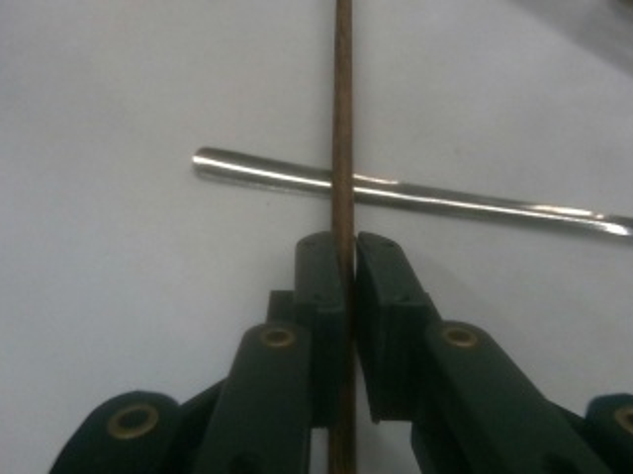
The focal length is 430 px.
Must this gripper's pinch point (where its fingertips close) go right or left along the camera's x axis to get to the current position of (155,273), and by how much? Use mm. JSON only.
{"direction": "left", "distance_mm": 51}

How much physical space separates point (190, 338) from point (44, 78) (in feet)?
0.341

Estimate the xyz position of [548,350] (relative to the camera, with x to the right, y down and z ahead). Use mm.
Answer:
(59, 29, 110)

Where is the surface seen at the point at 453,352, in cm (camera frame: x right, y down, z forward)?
(2.0, 1.7, 6.4)

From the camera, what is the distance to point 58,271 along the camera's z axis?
0.117 m

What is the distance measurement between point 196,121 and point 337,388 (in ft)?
0.320

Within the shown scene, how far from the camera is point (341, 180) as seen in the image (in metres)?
0.124

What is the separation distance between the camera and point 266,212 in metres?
0.124

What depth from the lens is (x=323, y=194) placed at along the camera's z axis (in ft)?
0.413

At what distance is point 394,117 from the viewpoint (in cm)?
13.6

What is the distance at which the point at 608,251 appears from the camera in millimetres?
120

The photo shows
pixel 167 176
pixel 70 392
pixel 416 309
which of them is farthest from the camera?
pixel 167 176

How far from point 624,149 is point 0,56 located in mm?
206

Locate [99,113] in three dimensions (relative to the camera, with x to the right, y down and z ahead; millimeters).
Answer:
(-70, -40, 136)

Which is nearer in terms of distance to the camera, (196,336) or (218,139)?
(196,336)

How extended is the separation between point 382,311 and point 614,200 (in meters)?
0.095

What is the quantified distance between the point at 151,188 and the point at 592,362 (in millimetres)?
129

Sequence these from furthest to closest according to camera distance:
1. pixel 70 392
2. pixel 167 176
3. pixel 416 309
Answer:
pixel 167 176
pixel 70 392
pixel 416 309

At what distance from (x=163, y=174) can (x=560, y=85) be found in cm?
12.9

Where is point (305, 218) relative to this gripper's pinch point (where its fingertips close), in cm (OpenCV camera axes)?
(-0.9, -1.2, 1.1)

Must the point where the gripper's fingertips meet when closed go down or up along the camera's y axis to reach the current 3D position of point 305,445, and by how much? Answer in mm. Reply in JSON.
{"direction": "down", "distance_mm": 18}

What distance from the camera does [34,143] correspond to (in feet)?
0.435

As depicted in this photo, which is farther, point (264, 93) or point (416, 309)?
point (264, 93)

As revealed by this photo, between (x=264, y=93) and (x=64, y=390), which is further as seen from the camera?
(x=264, y=93)

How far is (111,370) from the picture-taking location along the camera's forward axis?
4.26 inches

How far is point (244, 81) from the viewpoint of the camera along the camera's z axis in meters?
0.140

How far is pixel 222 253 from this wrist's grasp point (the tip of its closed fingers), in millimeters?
33
